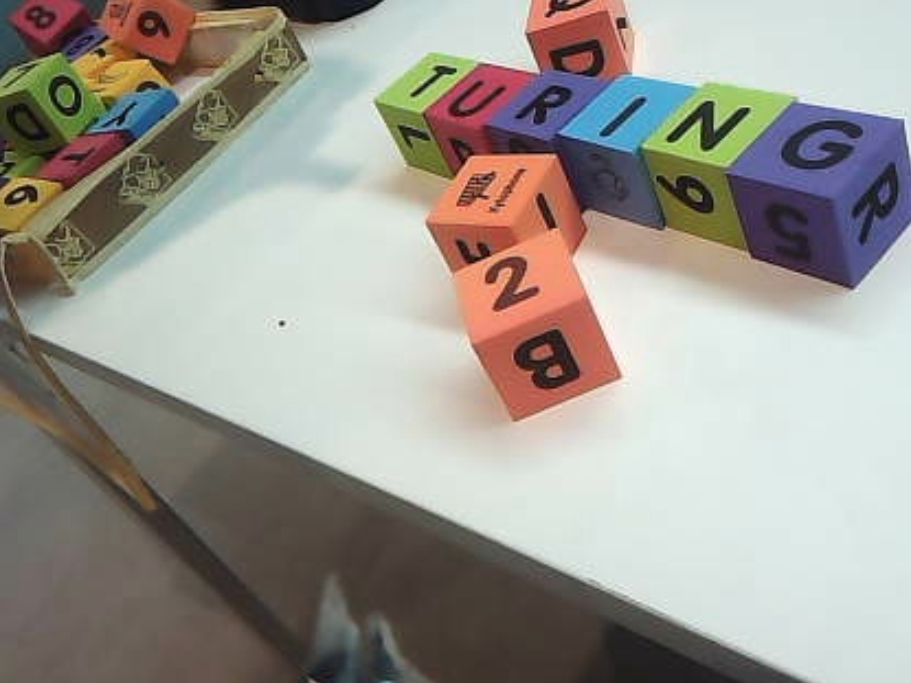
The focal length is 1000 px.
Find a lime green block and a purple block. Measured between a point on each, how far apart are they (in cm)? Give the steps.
Lime green block: pixel (690, 154), depth ≈ 43.2 cm
Purple block: pixel (822, 187), depth ≈ 38.5 cm
Difference in the image plane ≈ 4.3 cm
Depth difference = 43.2 - 38.5 = 4.7 cm
Distance = √(difference in the image plane² + depth difference²) = √(4.3² + 4.7²) = 6.4 cm
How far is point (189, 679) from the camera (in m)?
1.437
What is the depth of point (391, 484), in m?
0.431
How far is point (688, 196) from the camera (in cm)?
44.8
